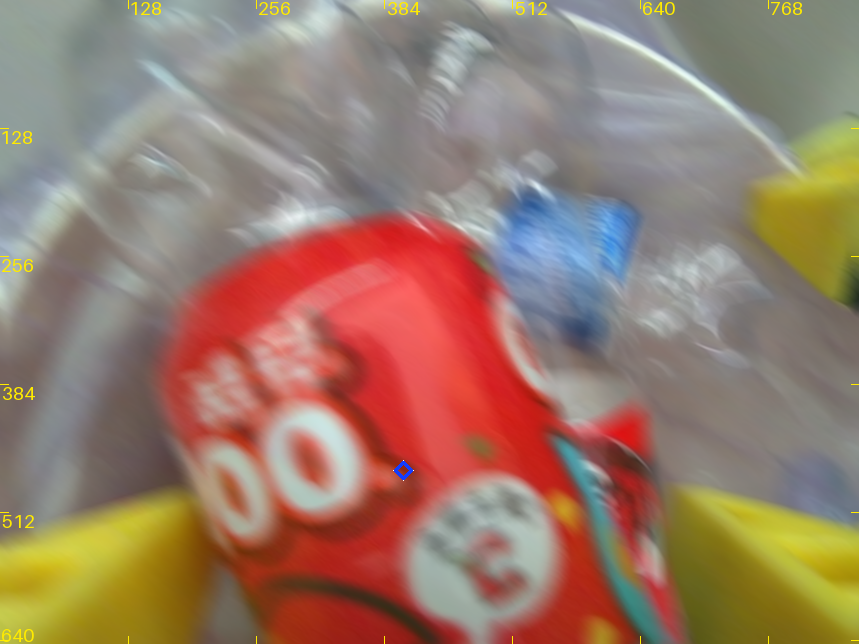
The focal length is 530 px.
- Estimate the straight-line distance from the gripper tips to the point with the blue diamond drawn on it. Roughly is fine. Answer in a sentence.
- That's about 0.03m.
